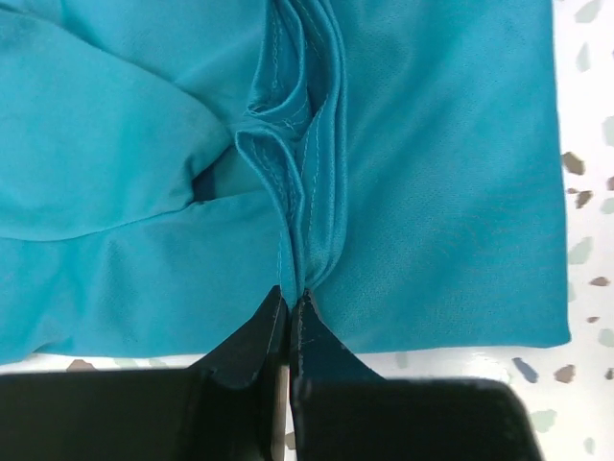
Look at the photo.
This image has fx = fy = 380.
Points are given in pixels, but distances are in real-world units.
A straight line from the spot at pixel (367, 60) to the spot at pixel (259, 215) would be 9.4 centimeters long.
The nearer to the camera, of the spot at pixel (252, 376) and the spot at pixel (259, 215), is the spot at pixel (252, 376).
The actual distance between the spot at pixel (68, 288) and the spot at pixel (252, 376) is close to 19.2 centimeters.
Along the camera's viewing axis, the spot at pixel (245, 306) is 20.1 centimeters out.
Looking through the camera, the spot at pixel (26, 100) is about 20.1 centimeters away.
